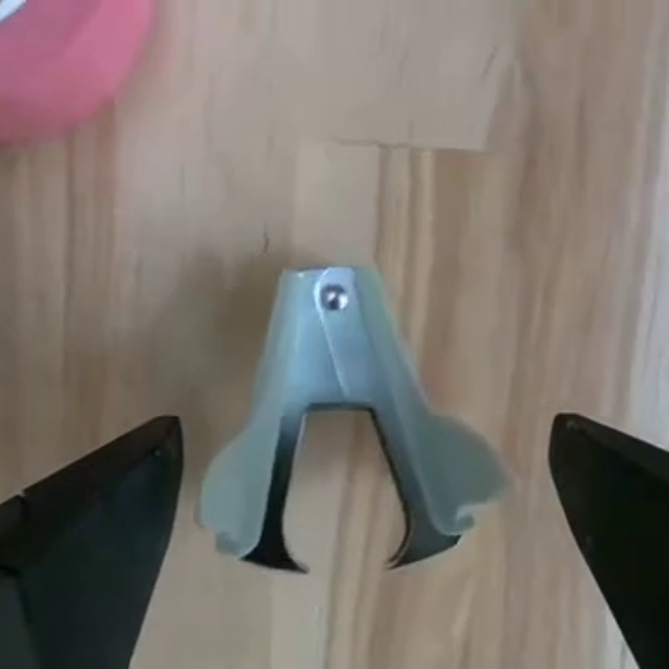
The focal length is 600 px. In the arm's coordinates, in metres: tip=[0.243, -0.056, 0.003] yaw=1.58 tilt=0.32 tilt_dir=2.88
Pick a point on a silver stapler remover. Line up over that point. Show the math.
Silver stapler remover: pixel (335, 365)
Where the gripper would land: (377, 437)
Gap right in the image ≈ -0.008 m
Gap up in the image ≈ 0.013 m
Image right, in the arm's axes = (cos(yaw), sin(yaw)) = (cos(1.58), sin(1.58)) = (-0.009, 1.000)
Image up, in the arm's axes = (-sin(yaw), cos(yaw)) = (-1.000, -0.009)
Move = gap right × image right + gap up × image up = -0.008 × (-0.009, 1.000) + 0.013 × (-1.000, -0.009) = (-0.013, -0.008) m
New position = tip + move = (0.243, -0.056) + (-0.013, -0.008) = (0.230, -0.064) m
Length of the move = √((-0.013)² + (-0.008)²) = 0.015 m
Lined up before the move (within 0.02 m)? 0.015 < 0.02, so yes
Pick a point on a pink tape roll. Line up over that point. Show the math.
Pink tape roll: pixel (0, 75)
Where the gripper would land: (377, 437)
Gap right in the image ≈ -0.061 m
Gap up in the image ≈ 0.060 m
Image right, in the arm's axes = (cos(yaw), sin(yaw)) = (cos(1.58), sin(1.58)) = (-0.009, 1.000)
Image up, in the arm's axes = (-sin(yaw), cos(yaw)) = (-1.000, -0.009)
Move = gap right × image right + gap up × image up = -0.061 × (-0.009, 1.000) + 0.060 × (-1.000, -0.009) = (-0.059, -0.062) m
New position = tip + move = (0.243, -0.056) + (-0.059, -0.062) = (0.184, -0.118) m
Length of the move = √((-0.059)² + (-0.062)²) = 0.086 m
Lined up before the move (within 0.02 m)? 0.086 ≥ 0.02, so no
